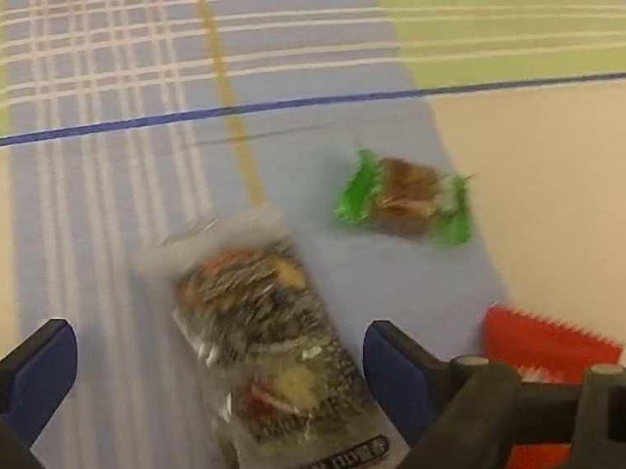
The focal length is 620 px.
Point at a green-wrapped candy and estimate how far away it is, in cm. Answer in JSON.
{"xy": [404, 199], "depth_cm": 18.2}
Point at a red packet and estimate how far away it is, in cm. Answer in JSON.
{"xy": [545, 345], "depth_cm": 15.8}
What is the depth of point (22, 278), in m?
0.175
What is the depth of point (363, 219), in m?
0.182
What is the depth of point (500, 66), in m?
0.231
